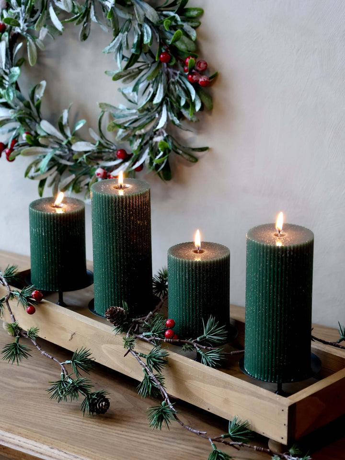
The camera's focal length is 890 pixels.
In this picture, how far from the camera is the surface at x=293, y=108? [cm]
107.4 centimetres
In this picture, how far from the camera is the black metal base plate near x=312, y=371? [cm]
92.0 centimetres
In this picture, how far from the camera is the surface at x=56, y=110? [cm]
129.2 centimetres
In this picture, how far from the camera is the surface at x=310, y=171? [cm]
108.4 centimetres
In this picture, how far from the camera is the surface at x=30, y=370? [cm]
105.9 centimetres
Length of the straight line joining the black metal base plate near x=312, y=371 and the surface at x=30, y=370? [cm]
34.3 centimetres
